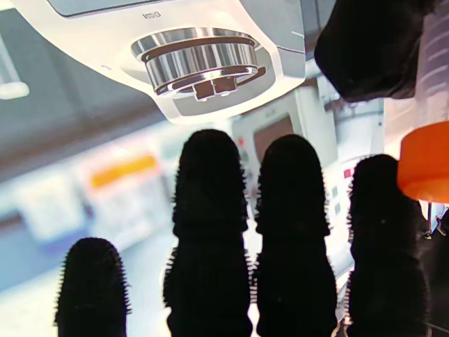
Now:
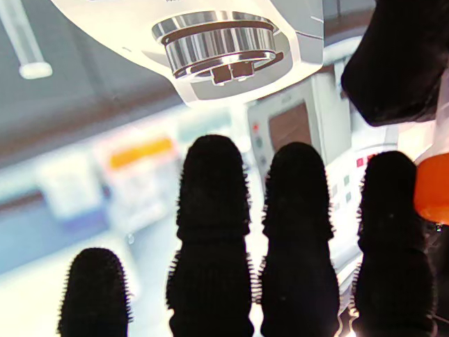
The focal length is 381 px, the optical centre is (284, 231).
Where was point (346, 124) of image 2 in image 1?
[331, 136]
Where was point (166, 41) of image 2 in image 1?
[146, 58]
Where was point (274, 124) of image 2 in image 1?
[259, 138]
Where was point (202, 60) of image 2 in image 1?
[183, 77]
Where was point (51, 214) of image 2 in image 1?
[31, 236]
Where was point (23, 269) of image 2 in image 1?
[2, 295]
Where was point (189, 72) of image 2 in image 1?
[171, 88]
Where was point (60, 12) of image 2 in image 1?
[36, 32]
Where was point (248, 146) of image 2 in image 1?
hidden
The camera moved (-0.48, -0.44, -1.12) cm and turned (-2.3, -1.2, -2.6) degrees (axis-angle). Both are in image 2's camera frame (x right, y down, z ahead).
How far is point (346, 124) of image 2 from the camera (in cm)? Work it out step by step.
In image 1: (331, 136)
Lens distortion: small
Without the rotation = (331, 136) rotated by (2.3, 1.2, 2.6) degrees = (344, 122)
Parallax in x = 344 - 346 = -2 px, too small to triangulate
Depth by eye: about 121.5 cm
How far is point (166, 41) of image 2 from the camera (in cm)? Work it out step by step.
In image 1: (146, 58)
Lens distortion: small
Without the rotation = (146, 58) rotated by (2.3, 1.2, 2.6) degrees = (161, 35)
Parallax in y = 35 - 41 = -6 px, too small to triangulate
Depth by eye: about 62.9 cm
